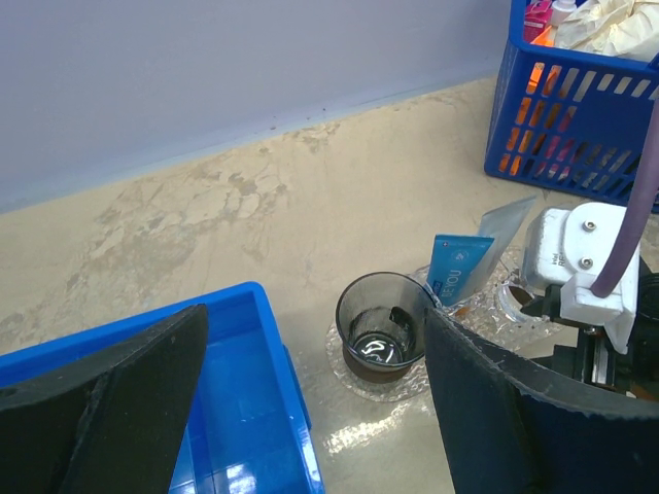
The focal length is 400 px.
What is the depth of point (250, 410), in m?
0.384
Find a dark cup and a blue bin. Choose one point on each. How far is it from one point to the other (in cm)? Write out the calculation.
Dark cup: pixel (383, 306), depth ≈ 37.0 cm
Blue bin: pixel (245, 445), depth ≈ 36.7 cm
Gap across the image ≈ 18.0 cm
Depth gap = 37.0 − 36.7 = 0.3 cm
Distance = √(gap across the image² + depth gap²) = √(18.0² + 0.3²) = 18.0 cm
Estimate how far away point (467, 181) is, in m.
0.551
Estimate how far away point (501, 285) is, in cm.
43.5
